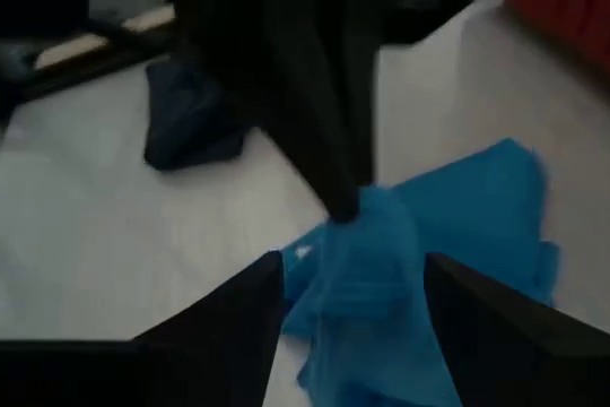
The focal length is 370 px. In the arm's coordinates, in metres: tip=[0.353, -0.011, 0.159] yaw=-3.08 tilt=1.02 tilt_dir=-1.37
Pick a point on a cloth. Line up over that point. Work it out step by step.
Cloth: at (198, 130)
Where the gripper would land: (391, 384)
Offset right in the picture ~ -0.169 m
Offset up in the picture ~ 0.244 m
Picture right, in the arm's axes = (cos(yaw), sin(yaw)) = (cos(-3.08), sin(-3.08)) = (-0.998, -0.062)
Picture up, in the arm's axes = (-sin(yaw), cos(yaw)) = (0.062, -0.998)
Move = offset right * picture right + offset up * picture up = -0.169 * (-0.998, -0.062) + 0.244 * (0.062, -0.998) = (0.184, -0.233) m
Goal = tip + move = (0.353, -0.011) + (0.184, -0.233) = (0.537, -0.244) m
Length of the move = sqrt(0.184**2 + (-0.233)**2) = 0.297 m
Lined up to begin with (within 0.02 m)? 0.297 >= 0.02, so no
